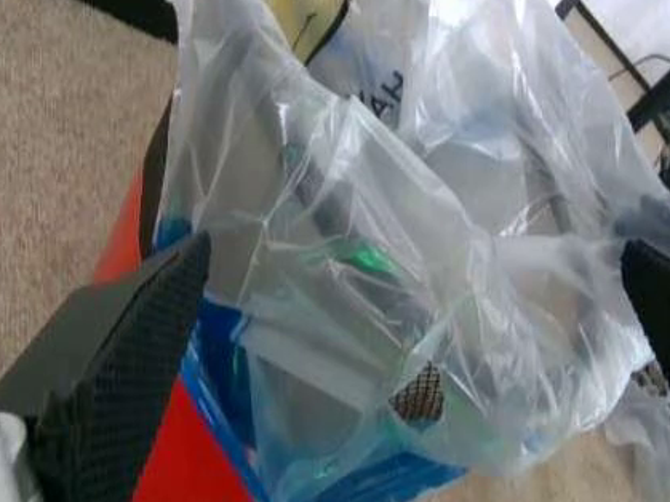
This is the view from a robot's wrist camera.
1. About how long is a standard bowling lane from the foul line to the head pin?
It is about 60 feet, or roughly 18 metres, long.
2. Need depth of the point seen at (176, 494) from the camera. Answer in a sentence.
It's roughly 27.4 centimetres from the lens.
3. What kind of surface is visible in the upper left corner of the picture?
A beige, carpet-like floor
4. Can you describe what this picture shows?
A crinkled clear plastic bag with some blue on it fills most of the view, with black gripper fingers at the left and right edges and something bright red at the lower left.
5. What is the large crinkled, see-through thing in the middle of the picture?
A clear plastic bag
